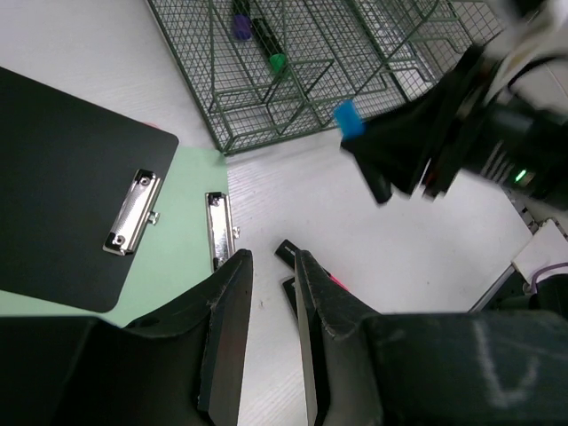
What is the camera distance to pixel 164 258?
0.373 metres

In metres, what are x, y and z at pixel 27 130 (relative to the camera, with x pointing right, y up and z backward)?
(-0.270, 0.092, -0.359)

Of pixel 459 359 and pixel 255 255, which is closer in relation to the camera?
pixel 459 359

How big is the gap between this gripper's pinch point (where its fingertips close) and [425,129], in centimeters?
17.1

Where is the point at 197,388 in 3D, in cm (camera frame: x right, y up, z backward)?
(-1.6, -3.2, -6.4)

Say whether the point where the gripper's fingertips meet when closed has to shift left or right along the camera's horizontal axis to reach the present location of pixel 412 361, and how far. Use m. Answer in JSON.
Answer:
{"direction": "right", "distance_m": 0.017}

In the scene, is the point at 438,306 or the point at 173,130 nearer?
the point at 173,130

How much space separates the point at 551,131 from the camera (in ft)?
0.704

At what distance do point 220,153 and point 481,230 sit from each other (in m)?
0.474

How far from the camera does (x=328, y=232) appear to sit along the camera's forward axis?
1.559 feet

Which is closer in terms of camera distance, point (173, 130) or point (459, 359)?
point (459, 359)

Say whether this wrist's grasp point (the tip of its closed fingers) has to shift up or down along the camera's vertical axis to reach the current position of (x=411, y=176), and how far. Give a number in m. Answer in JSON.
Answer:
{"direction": "up", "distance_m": 0.050}

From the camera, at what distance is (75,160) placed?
1.208 feet

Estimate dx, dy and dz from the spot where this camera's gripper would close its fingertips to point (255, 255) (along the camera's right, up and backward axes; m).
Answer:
(-0.031, -0.029, -0.270)

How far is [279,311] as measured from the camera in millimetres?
407

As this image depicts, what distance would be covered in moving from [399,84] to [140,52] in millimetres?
459

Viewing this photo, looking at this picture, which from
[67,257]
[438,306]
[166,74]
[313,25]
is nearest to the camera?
[67,257]

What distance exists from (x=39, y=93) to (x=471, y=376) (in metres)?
0.474

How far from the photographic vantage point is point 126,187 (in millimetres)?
380

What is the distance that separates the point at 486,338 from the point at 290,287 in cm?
39.0

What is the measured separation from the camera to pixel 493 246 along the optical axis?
613 mm

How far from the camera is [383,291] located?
47.9 centimetres

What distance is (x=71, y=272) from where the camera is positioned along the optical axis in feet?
1.088

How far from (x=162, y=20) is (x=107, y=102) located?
0.523ft

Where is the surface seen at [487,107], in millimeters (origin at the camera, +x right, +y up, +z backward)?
(127, 69, -217)

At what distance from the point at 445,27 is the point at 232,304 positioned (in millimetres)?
807

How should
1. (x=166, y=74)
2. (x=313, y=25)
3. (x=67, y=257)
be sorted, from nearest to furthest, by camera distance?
(x=67, y=257)
(x=166, y=74)
(x=313, y=25)
